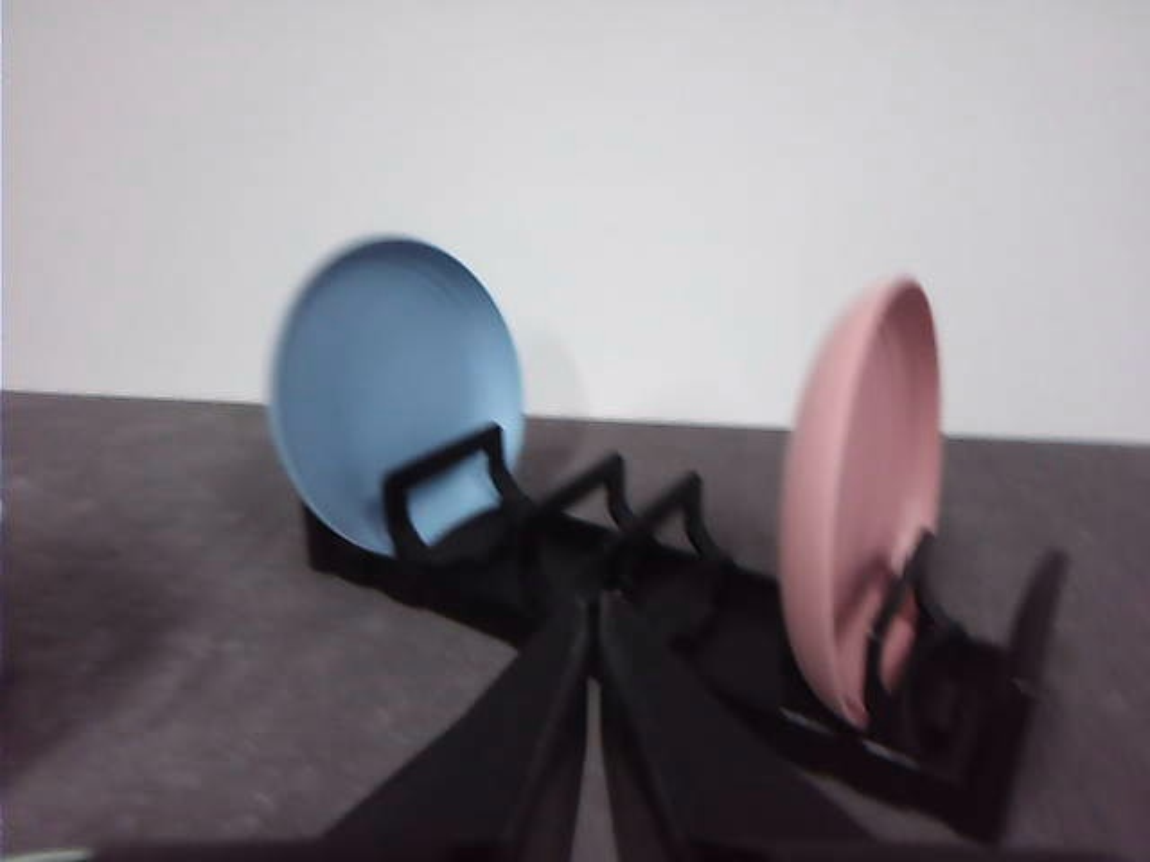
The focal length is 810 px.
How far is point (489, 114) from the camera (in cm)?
68.4
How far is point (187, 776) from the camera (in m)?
0.355
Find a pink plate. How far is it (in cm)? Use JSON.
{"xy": [865, 453], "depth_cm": 40.1}
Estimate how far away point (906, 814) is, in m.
0.337
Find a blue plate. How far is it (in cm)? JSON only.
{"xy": [398, 360], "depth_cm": 52.8}
